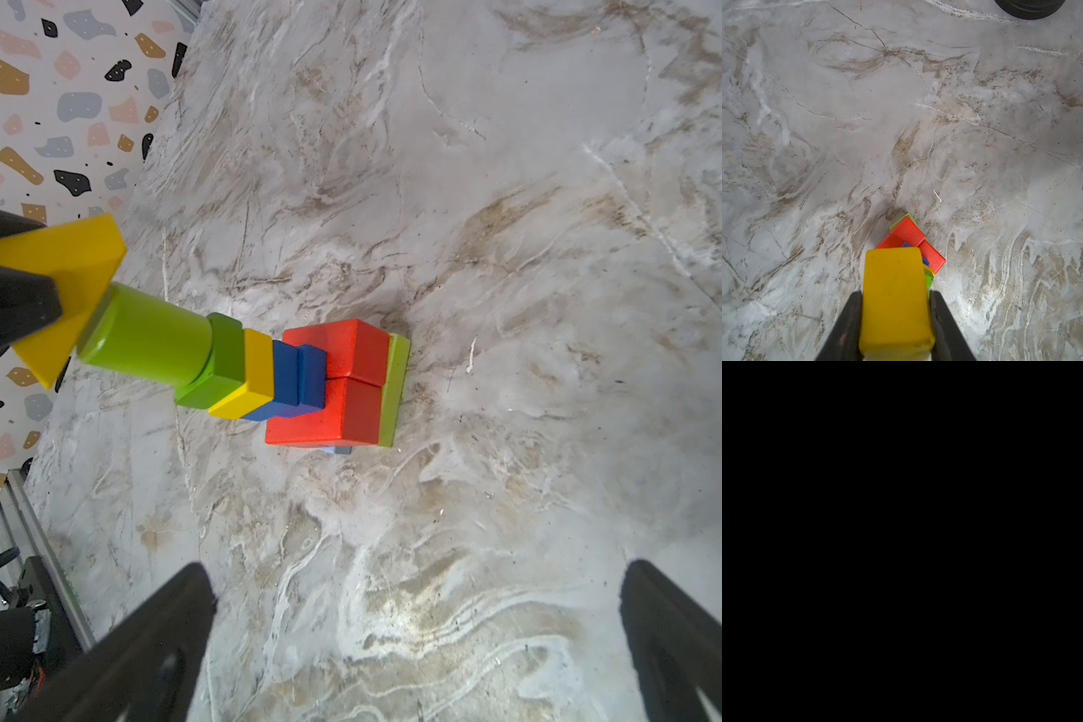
How far should you strafe to line up with the tower near <340, 389>, in centimeters? Use a full sentence.
In the left-right direction, the tower near <340, 389> is displaced from the claw by 3.7cm to the left.
Need the left-right offset of the yellow block near <54, 259> wrt the fingertips. [centimeters] Use a full sentence.
The TCP must translate sideways to align with the yellow block near <54, 259>, by 11.7cm to the left.
Tell me the along-axis distance from the gripper's tips to the yellow block near <54, 259>. [centimeters] Use a full sentence.
The axial distance from the jaws to the yellow block near <54, 259> is 7.4cm.
What vertical correction in the tool frame aligns the tool tip with the yellow block near <54, 259>, in centimeters? Use a full sentence.
Measured in the wrist cam image, the yellow block near <54, 259>'s vertical distance from the end effector's aim line is 4.9cm up.
how far is the tower near <340, 389> in front of gripper along the direction its pointing
[centimeters] Use a full sentence.
Looking down the gripper's axis, the fingertips are behind the tower near <340, 389> by 12.0cm.
